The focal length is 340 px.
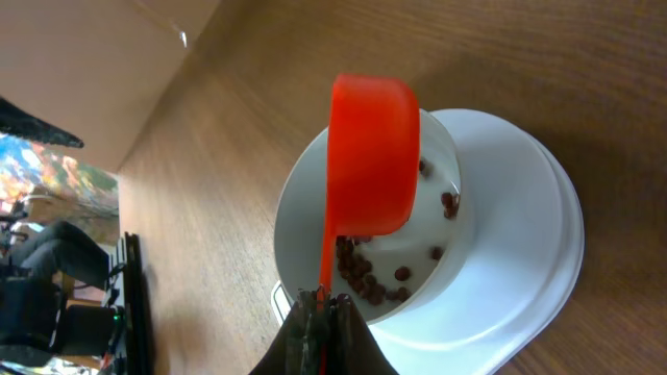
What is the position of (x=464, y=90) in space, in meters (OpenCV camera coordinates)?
(0.105, -0.076, 0.264)

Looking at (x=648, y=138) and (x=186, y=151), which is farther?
(x=186, y=151)

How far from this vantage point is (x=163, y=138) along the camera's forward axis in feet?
2.376

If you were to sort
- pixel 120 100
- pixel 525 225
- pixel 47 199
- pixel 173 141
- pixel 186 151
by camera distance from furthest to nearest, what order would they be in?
pixel 47 199, pixel 120 100, pixel 173 141, pixel 186 151, pixel 525 225

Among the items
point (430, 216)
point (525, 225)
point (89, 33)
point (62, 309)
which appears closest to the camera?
point (525, 225)

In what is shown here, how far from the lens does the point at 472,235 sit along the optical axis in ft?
0.564

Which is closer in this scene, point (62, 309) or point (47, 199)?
point (62, 309)

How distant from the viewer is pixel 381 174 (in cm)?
9.9

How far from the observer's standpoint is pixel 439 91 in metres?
0.279

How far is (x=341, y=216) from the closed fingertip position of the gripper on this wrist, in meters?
0.027

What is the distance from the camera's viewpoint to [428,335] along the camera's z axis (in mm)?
177

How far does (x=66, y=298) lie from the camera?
432mm

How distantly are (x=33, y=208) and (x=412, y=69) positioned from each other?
2.585m

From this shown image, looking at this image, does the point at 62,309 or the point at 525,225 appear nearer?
the point at 525,225

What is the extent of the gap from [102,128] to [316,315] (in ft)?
3.168

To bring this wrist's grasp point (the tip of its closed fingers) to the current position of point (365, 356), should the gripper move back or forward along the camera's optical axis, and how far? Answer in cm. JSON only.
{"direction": "back", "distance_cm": 3.5}

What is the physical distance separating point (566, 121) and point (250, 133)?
0.367 metres

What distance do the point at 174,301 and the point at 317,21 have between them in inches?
16.61

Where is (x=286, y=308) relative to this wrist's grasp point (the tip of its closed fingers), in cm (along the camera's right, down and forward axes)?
(-3.7, 6.7, 18.6)

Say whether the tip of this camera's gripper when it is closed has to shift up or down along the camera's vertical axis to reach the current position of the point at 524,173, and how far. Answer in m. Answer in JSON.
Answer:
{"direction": "up", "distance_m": 0.042}

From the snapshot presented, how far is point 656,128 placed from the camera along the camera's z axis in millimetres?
176

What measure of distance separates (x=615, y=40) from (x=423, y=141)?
13.5cm

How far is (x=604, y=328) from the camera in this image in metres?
0.161

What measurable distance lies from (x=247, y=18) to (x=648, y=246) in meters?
0.676

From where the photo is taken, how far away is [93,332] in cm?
42.7

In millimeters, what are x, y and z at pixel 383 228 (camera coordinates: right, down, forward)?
(16, 13, 105)

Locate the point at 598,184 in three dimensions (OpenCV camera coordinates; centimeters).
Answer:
(14.7, -0.1, 18.4)
